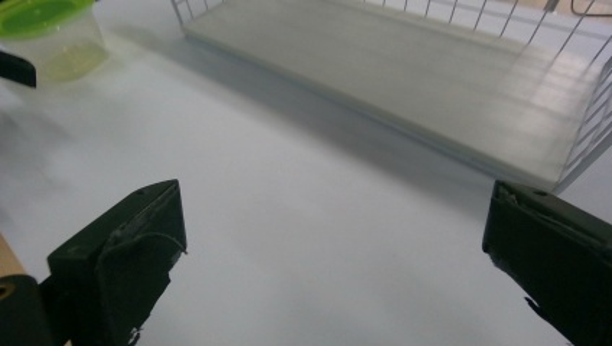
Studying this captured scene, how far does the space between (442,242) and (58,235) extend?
10.38 inches

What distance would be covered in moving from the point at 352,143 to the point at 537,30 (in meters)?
0.235

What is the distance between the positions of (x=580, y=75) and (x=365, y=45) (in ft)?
0.592

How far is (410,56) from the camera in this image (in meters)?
0.288

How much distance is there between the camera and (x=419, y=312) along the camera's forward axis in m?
0.173

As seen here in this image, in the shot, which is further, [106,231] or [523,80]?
[523,80]

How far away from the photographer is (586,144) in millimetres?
209

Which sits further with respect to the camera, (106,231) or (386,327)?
(386,327)

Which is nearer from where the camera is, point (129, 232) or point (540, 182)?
point (129, 232)

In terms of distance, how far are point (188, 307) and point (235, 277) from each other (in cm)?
3.2

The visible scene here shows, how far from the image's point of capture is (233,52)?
32.5 cm

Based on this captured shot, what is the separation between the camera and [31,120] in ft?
0.974

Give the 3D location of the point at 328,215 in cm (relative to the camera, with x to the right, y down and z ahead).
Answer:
(1.6, 2.8, 21.3)

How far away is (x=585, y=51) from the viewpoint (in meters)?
0.282

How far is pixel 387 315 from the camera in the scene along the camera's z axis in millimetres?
173

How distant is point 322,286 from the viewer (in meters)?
0.185

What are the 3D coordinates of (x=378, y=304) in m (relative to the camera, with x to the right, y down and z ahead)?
(0.042, 0.074, 0.177)
